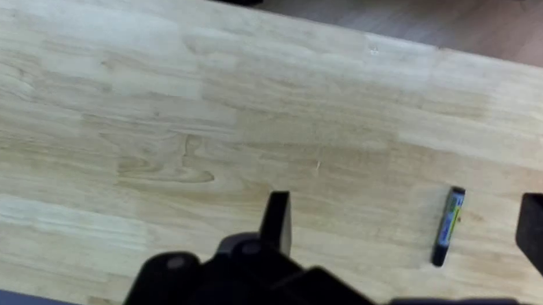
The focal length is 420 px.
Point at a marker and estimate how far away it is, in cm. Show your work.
Pixel: (448, 226)
Endpoints: (436, 266), (458, 187)
Apparent size = √((458 - 436)² + (266 - 187)²) = 82 px
True size ≈ 12.7 cm
Depth = focal length × true size / apparent size = 420 × 12.7 / 82 = 65.0 cm
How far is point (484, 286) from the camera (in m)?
0.662
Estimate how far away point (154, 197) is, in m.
0.645
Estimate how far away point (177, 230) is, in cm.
65.9
